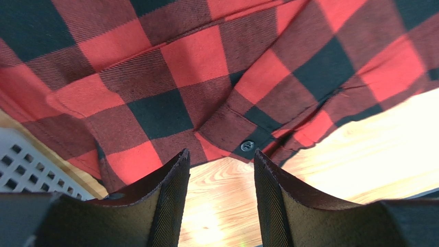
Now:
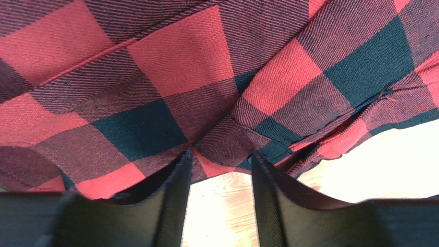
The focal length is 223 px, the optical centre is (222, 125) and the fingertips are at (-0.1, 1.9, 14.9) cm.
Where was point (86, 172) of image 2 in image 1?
[116, 145]
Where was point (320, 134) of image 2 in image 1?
[295, 123]
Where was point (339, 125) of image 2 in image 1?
[308, 115]
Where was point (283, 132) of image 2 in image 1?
[266, 119]
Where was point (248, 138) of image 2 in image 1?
[239, 123]
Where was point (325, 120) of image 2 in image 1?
[297, 109]
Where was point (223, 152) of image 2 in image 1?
[220, 135]
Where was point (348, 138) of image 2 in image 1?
[318, 128]
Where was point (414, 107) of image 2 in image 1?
[362, 102]
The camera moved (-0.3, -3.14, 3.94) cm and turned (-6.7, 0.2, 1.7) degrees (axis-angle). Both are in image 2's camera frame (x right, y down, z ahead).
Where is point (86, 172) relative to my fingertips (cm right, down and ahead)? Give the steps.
In image 1: (116, 145)
Lens distortion: small
Without the rotation = (116, 145) rotated by (6.7, -0.2, -1.7) degrees = (116, 122)
Disparity in y = 122 - 172 = -50 px
Pixels from centre = 122 - 125 = -3 px
Depth = (focal length × move down - pixels from centre × move ahead) / disparity = (223 × (-3.14) - (-3) × 3.94) / (-50) = (-700.22 - (-11.82)) / (-50) = -688.4 / (-50) = 13.8 cm
Right of the camera = (x - centre x) × depth / focal length = (86 - 222) × 13.8 / 223 = -8.4 cm
Down from the camera = (y - centre y) × depth / focal length = (172 - 125) × 13.8 / 223 = 2.9 cm
From the fingertips = (right, down, depth) - fingertips = (-8.4, 2.9, 13.8) - (-0.1, 1.9, 14.9) = (-8.3, 1.0, -1.1) cm
Between the fingers? no
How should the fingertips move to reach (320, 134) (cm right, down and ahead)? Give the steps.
In image 1: (295, 123)
Lens distortion: small
Without the rotation = (295, 123) rotated by (6.7, -0.2, -1.7) degrees = (294, 95)
Disparity in y = 95 - 134 = -39 px
Pixels from centre = 95 - 125 = -30 px
Depth = (focal length × move down - pixels from centre × move ahead) / disparity = (223 × (-3.14) - (-30) × 3.94) / (-39) = (-700.22 - (-118.2)) / (-39) = -582.02 / (-39) = 14.9 cm
Right of the camera = (x - centre x) × depth / focal length = (320 - 222) × 14.9 / 223 = 6.5 cm
Down from the camera = (y - centre y) × depth / focal length = (134 - 125) × 14.9 / 223 = 0.6 cm
From the fingertips = (right, down, depth) - fingertips = (6.5, 0.6, 14.9) - (-0.1, 1.9, 14.9) = (6.6, -1.3, 0.0) cm
Between the fingers? no
